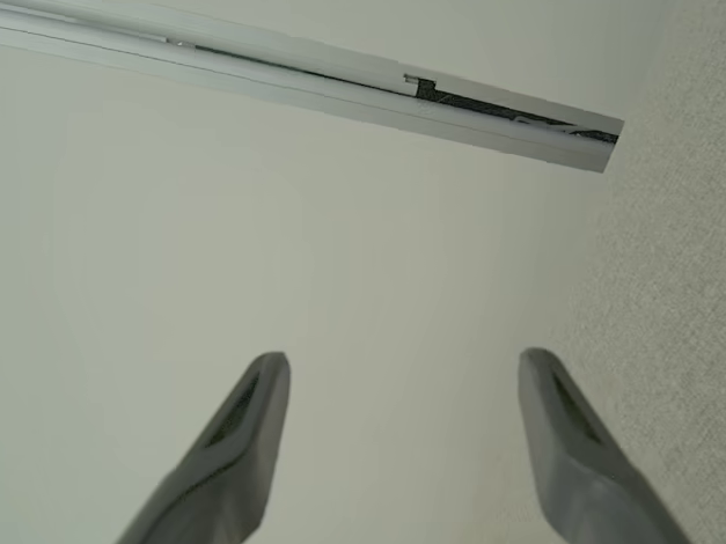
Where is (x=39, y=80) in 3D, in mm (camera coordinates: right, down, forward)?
(-368, -217, 687)

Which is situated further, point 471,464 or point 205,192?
point 471,464

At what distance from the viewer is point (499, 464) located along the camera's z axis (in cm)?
46.0

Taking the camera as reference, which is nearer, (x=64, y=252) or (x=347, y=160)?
(x=347, y=160)

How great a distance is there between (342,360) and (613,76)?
1.665 feet

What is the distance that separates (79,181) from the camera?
2.429 ft

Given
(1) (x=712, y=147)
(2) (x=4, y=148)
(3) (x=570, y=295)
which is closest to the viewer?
(1) (x=712, y=147)

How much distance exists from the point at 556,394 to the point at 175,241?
28.88 inches

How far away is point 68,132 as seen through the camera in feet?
2.34

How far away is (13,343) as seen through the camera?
2.821 ft

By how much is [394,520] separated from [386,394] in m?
0.29

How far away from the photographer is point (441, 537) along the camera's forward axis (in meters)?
1.00

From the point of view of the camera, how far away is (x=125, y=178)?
0.73m

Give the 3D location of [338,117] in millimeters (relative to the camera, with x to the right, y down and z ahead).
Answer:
(-27, -178, 681)

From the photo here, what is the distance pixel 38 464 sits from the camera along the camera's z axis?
3.192ft

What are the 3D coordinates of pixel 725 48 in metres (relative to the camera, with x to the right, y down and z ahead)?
(0.174, -0.108, 0.269)

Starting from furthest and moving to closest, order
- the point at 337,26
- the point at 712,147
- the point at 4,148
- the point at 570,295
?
the point at 4,148 → the point at 337,26 → the point at 570,295 → the point at 712,147

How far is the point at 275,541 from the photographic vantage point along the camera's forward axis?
1.03 meters

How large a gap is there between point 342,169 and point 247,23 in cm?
18.6

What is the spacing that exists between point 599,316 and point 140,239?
0.62 meters

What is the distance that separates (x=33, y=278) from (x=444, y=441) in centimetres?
64.4

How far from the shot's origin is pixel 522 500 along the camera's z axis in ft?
1.24

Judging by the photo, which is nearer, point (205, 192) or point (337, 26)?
point (337, 26)
